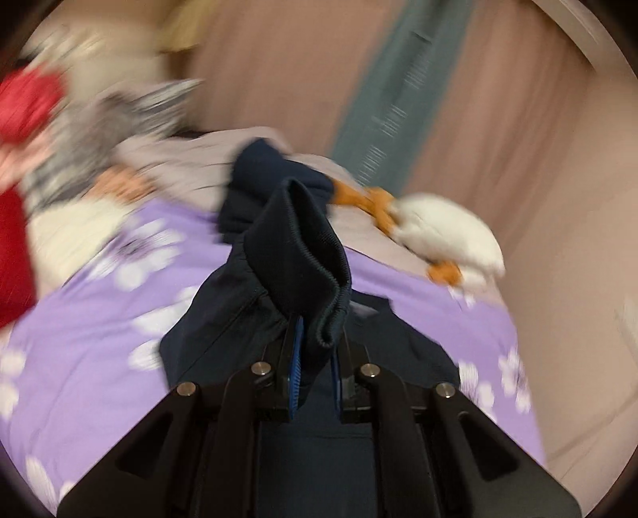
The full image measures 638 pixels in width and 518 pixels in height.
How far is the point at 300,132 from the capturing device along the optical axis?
3.743ft

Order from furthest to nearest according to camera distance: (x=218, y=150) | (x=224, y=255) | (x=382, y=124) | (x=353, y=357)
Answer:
(x=382, y=124) → (x=218, y=150) → (x=224, y=255) → (x=353, y=357)

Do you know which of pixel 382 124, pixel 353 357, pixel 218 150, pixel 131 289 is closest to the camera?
pixel 353 357

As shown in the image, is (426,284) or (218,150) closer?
(426,284)

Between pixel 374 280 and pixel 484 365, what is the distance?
17.39 inches

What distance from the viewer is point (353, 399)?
70 millimetres

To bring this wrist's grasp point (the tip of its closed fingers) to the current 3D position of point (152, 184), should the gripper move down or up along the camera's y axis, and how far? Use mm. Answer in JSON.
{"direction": "up", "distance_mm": 277}

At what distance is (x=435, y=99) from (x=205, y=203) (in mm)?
1130

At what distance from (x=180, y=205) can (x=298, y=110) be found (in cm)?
81.2

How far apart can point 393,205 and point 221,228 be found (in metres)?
0.609

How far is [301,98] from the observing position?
103.2 cm

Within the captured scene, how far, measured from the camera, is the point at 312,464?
260mm

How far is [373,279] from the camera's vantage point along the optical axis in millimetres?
666

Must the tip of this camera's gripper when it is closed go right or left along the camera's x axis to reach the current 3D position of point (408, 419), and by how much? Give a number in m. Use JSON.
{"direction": "right", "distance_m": 0.025}

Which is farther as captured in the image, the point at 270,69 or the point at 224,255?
the point at 270,69

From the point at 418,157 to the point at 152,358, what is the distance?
4.296 feet

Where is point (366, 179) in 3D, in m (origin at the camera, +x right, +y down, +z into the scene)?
(0.249, -0.436, 1.227)

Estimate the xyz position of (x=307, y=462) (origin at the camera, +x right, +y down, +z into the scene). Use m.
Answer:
(-0.017, 0.285, 0.261)

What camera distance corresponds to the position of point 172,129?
0.859 metres

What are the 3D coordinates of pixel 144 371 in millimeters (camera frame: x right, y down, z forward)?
(-280, 176, 289)

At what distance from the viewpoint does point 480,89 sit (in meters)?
0.808

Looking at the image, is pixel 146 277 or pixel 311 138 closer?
pixel 146 277

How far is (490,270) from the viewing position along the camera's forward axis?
0.690 m

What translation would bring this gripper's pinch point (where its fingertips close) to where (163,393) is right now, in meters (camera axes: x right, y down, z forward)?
(-0.240, 0.167, 0.149)

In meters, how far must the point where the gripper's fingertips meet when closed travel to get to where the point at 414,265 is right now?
0.703

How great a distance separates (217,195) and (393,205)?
0.615 m

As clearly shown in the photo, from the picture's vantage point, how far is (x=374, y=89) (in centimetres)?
95.1
